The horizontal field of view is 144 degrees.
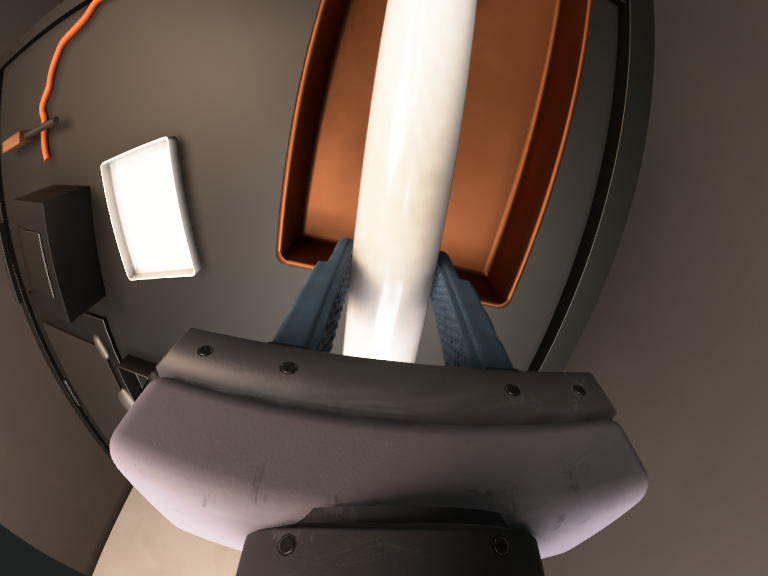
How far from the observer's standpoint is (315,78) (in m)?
0.24

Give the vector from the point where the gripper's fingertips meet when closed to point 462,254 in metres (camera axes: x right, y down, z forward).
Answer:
(0.092, -0.023, 0.163)

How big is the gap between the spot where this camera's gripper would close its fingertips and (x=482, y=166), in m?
0.20

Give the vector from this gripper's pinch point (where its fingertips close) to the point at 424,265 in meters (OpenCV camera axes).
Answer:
(0.016, 0.006, -0.044)

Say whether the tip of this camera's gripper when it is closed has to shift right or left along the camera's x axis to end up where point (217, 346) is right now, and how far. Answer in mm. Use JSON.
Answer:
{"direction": "left", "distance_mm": 50}

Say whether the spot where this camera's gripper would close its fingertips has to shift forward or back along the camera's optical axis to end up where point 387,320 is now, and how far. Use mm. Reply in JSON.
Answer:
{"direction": "back", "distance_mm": 36}

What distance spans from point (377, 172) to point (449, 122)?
0.146 feet

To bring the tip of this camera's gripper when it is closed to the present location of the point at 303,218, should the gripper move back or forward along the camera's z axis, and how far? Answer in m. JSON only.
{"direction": "forward", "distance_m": 0.145}

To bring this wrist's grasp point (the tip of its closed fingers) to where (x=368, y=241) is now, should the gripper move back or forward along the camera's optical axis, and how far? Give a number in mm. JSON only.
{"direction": "back", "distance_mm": 48}

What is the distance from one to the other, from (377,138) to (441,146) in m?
0.03

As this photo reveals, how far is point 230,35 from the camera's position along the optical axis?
0.25m

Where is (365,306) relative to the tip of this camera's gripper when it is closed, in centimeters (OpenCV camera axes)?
(-1.6, 2.9, -3.5)

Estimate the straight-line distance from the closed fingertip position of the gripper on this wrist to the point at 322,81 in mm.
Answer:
219

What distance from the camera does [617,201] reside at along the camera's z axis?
304mm

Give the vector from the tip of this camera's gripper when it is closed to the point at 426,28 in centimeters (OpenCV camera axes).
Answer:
(1.5, -10.7, -9.8)

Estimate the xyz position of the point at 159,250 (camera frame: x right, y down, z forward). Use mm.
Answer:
(-348, -58, 382)

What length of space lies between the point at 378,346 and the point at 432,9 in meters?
0.19

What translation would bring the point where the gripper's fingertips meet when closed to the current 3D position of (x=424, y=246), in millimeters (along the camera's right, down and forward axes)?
(16, -3, -49)

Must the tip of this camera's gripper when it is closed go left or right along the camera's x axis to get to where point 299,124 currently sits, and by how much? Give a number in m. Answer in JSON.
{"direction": "left", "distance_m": 0.083}

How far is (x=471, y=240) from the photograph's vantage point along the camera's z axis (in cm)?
36.2
